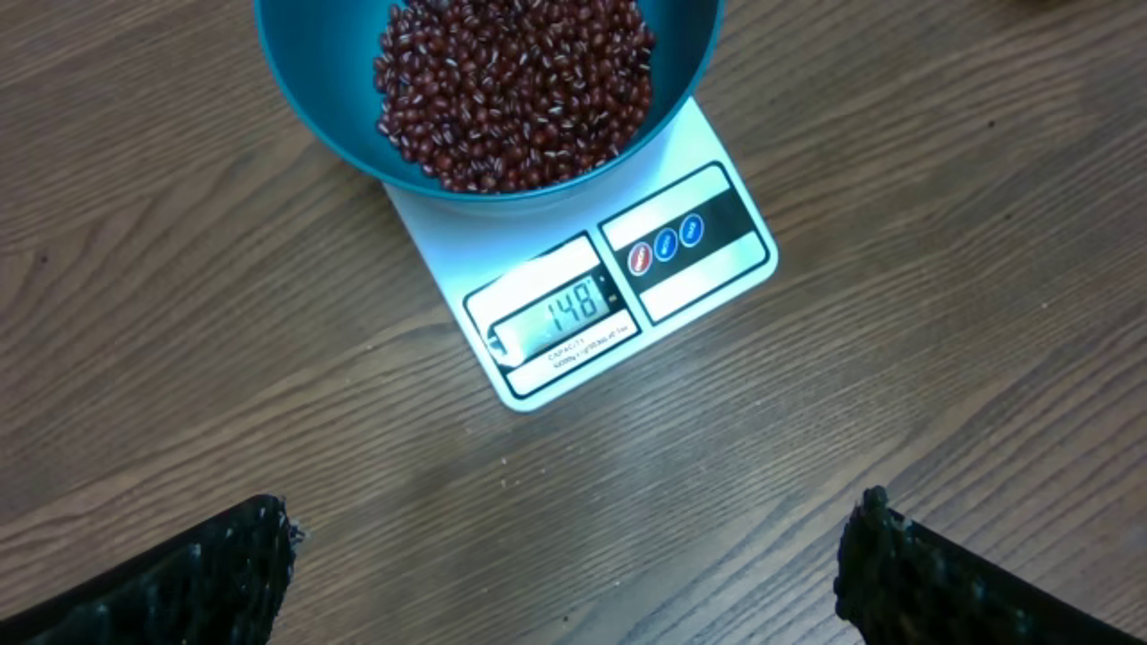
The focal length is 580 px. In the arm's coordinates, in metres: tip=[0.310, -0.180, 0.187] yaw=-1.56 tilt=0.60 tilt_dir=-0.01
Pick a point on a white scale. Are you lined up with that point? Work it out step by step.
White scale: at (576, 280)
Going straight down, the gripper lands at: (567, 447)
Gap right in the picture ≈ 0.003 m
Gap up in the picture ≈ 0.079 m
Picture right, in the arm's axes = (cos(yaw), sin(yaw)) = (cos(-1.56), sin(-1.56)) = (0.011, -1.000)
Picture up, in the arm's axes = (-sin(yaw), cos(yaw)) = (1.000, 0.011)
Move = gap right * picture right + gap up * picture up = 0.003 * (0.011, -1.000) + 0.079 * (1.000, 0.011) = (0.079, -0.002) m
Goal = tip + move = (0.310, -0.180) + (0.079, -0.002) = (0.389, -0.182) m
Length of the move = sqrt(0.079^2 + (-0.002)^2) = 0.079 m
Lined up (within 0.02 m)? 0.079 >= 0.02, so no
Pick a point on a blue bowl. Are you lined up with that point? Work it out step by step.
Blue bowl: at (316, 33)
Going straight down, the gripper lands at: (567, 447)
Gap right in the picture ≈ -0.102 m
Gap up in the picture ≈ 0.165 m
Picture right, in the arm's axes = (cos(yaw), sin(yaw)) = (cos(-1.56), sin(-1.56)) = (0.011, -1.000)
Picture up, in the arm's axes = (-sin(yaw), cos(yaw)) = (1.000, 0.011)
Move = gap right * picture right + gap up * picture up = -0.102 * (0.011, -1.000) + 0.165 * (1.000, 0.011) = (0.164, 0.104) m
Goal = tip + move = (0.310, -0.180) + (0.164, 0.104) = (0.474, -0.076) m
Length of the move = sqrt(0.164^2 + 0.104^2) = 0.194 m
Lined up (within 0.02 m)? 0.194 >= 0.02, so no
